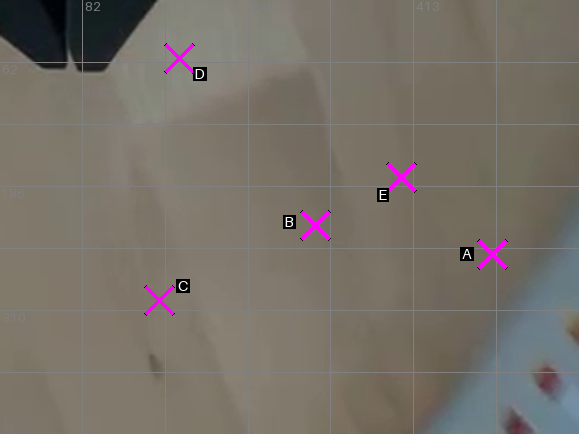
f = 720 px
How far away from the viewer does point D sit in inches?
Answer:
About 6.5 inches
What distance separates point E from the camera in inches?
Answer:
About 7.6 inches
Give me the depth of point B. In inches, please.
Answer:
About 7.5 inches
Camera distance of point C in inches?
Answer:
About 7.4 inches
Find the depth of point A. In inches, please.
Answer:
About 8.3 inches
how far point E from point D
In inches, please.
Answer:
About 2.6 inches
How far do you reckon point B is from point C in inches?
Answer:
About 1.8 inches
